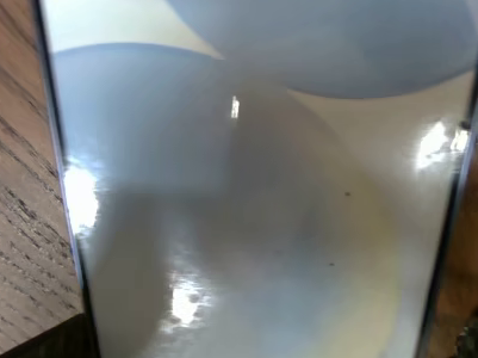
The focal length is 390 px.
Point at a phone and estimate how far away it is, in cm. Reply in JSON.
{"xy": [265, 113], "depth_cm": 7.9}
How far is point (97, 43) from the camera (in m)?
0.074
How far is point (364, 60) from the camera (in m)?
0.075
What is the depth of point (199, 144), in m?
0.081
